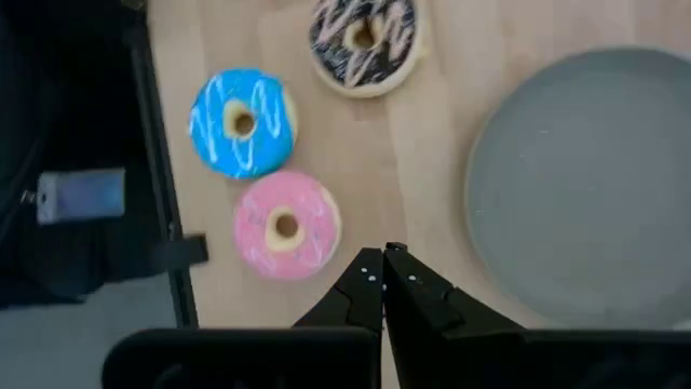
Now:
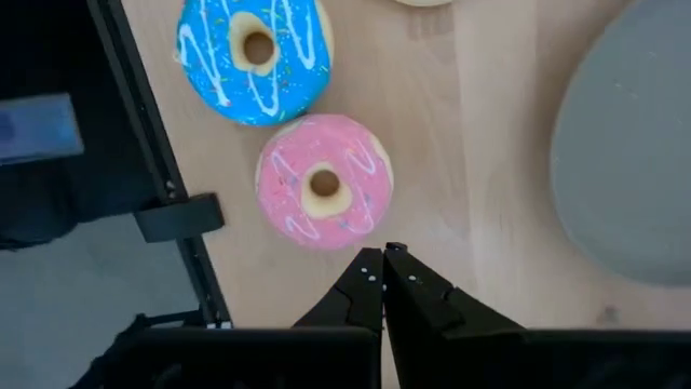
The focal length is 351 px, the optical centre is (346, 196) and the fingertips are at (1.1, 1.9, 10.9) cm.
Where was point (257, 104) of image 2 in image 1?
[237, 161]
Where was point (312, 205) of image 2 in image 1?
[273, 241]
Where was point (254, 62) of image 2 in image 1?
[240, 133]
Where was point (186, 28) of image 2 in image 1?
[195, 111]
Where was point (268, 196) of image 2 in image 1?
[238, 231]
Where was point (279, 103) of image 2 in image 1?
[252, 160]
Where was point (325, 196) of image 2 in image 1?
[287, 236]
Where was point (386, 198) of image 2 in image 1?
[333, 237]
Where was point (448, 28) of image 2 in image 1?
[384, 114]
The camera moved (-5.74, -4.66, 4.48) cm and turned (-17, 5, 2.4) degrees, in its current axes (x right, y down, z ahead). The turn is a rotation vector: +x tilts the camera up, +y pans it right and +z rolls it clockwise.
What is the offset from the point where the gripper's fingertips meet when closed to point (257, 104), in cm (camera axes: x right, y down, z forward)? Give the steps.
Same point in image 1: (237, 161)
Lens distortion: small
With the camera's turn undone = (237, 161) rotated by (17, -5, -2.4) degrees = (188, 52)
Parallax in x = 188 − 257 = -69 px
Pixels from centre = 188 − 346 = -158 px
Depth = (focal length × move right − pixels from centre × move ahead) ÷ parallax = (351 × (-5.74) − (-158) × 4.48) ÷ (-69) = (-2014.74 − (-707.84)) ÷ (-69) = -1306.9 ÷ (-69) = 18.9 cm
Right of the camera = (x − centre x) × depth ÷ focal length = (257 − 346) × 18.9 ÷ 351 = -4.8 cm
Down from the camera = (y − centre y) × depth ÷ focal length = (104 − 196) × 18.9 ÷ 351 = -5.0 cm
From the fingertips = (right, down, depth) − fingertips = (-4.8, -5.0, 18.9) − (1.1, 1.9, 10.9) = (-5.9, -6.9, 8.0) cm
Would closing now pinch that exact spot? no
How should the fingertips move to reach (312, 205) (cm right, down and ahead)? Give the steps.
Same point in image 1: (273, 241)
Lens distortion: small
With the camera's turn undone = (273, 241) rotated by (17, -5, -2.4) degrees = (240, 140)
Parallax in x = 240 − 312 = -72 px
Pixels from centre = 240 − 346 = -106 px
Depth = (focal length × move right − pixels from centre × move ahead) ÷ parallax = (351 × (-5.74) − (-106) × 4.48) ÷ (-72) = (-2014.74 − (-474.88)) ÷ (-72) = -1539.86 ÷ (-72) = 21.4 cm
Right of the camera = (x − centre x) × depth ÷ focal length = (312 − 346) × 21.4 ÷ 351 = -2.1 cm
Down from the camera = (y − centre y) × depth ÷ focal length = (205 − 196) × 21.4 ÷ 351 = 0.5 cm
From the fingertips = (right, down, depth) − fingertips = (-2.1, 0.5, 21.4) − (1.1, 1.9, 10.9) = (-3.2, -1.4, 10.5) cm
Would closing now pinch that exact spot? no
